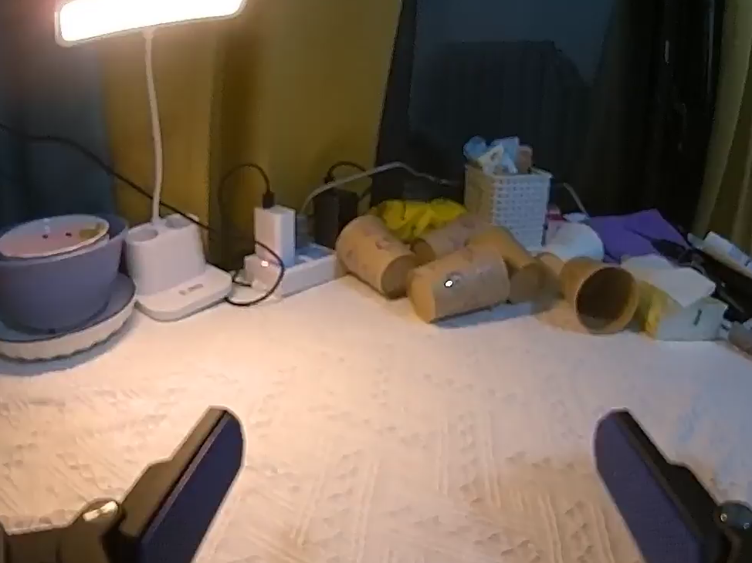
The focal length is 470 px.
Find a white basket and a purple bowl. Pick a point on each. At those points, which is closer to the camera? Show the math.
White basket: at (515, 199), depth ≈ 63.1 cm
Purple bowl: at (60, 293), depth ≈ 32.1 cm
Compare the depths: 32.1 < 63.1
Answer: purple bowl
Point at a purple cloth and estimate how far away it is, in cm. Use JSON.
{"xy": [626, 237], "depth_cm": 66.0}
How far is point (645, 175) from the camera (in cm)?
111.0
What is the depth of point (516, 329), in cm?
46.2
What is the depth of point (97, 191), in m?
0.41
